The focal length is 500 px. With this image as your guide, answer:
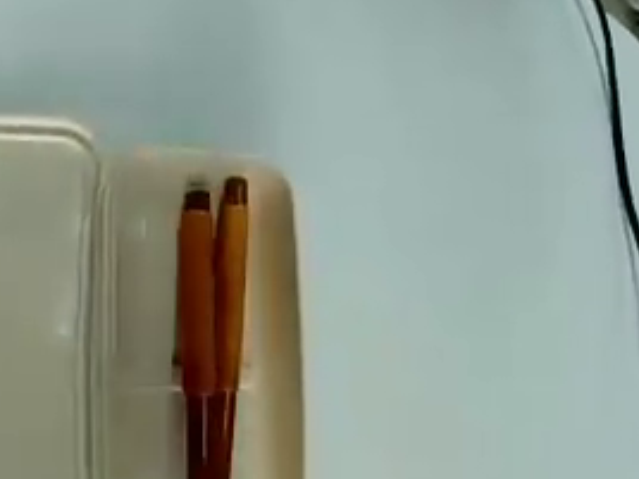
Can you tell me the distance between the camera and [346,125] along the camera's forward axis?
19.1cm

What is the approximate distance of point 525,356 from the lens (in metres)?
0.206

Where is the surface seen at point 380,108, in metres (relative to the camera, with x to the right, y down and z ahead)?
(0.026, -0.054, 0.202)

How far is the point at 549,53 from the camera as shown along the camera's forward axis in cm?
29.3

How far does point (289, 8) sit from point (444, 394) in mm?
166

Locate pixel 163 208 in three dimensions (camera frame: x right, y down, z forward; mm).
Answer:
(-47, -10, 147)

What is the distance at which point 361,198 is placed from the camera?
0.605 ft

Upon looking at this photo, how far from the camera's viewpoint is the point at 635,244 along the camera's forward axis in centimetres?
28.4

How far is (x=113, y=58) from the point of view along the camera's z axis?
15.5cm

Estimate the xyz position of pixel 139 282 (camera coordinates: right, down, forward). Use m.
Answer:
(-0.051, 0.012, 0.137)

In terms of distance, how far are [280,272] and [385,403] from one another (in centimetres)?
6.2

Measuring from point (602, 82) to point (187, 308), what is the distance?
0.350m

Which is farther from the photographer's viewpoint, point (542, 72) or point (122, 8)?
point (542, 72)

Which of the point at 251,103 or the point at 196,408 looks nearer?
the point at 196,408

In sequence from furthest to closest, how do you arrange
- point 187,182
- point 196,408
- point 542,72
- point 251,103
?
point 542,72
point 251,103
point 187,182
point 196,408

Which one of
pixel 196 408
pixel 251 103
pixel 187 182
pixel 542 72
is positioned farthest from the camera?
pixel 542 72

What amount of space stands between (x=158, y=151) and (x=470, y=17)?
20.2 cm

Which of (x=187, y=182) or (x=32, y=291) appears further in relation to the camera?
(x=187, y=182)

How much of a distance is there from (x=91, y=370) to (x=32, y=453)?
30mm

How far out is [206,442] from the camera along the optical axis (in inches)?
4.69

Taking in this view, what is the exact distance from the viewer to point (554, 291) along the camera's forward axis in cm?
22.6

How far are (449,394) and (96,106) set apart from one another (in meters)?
0.162

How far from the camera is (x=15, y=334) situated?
0.118 m
